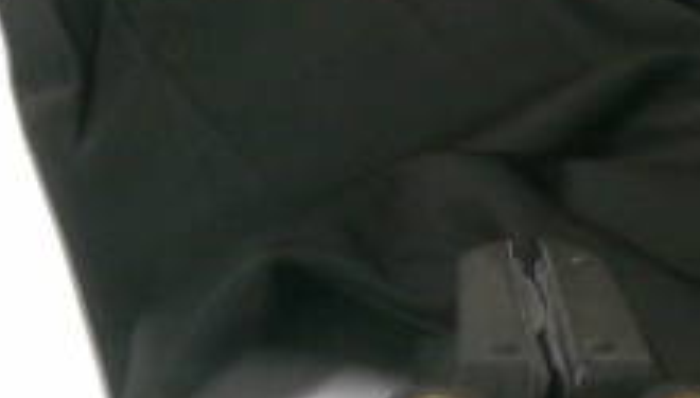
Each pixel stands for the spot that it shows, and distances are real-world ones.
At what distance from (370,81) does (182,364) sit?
0.301 ft

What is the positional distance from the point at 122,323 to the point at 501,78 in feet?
0.397

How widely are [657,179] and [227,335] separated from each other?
0.117m

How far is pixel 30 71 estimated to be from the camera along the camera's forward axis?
7.18 inches

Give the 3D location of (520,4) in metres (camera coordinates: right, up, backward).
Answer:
(0.054, 0.061, -0.218)

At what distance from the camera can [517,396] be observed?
74mm

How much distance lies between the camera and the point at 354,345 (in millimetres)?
142

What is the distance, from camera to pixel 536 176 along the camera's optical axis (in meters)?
0.173

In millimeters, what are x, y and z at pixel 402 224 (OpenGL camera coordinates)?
(12, -6, -157)

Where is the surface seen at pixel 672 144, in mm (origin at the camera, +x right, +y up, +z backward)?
(91, 16, -185)

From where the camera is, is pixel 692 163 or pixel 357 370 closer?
pixel 357 370

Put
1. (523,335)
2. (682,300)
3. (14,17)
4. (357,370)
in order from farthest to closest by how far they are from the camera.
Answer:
(14,17) → (682,300) → (357,370) → (523,335)

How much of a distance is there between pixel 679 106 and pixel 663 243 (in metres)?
0.050

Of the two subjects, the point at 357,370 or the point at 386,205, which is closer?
the point at 357,370

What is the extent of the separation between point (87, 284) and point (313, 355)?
0.052m

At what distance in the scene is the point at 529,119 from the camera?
189 millimetres

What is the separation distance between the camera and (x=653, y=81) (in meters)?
0.199

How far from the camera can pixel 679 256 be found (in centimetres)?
16.7

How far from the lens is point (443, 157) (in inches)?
6.75

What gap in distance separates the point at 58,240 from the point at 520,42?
0.137 metres

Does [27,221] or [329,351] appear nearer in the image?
[329,351]

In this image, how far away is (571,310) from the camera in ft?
0.271

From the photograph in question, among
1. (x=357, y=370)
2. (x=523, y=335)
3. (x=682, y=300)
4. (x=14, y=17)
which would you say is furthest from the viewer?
(x=14, y=17)
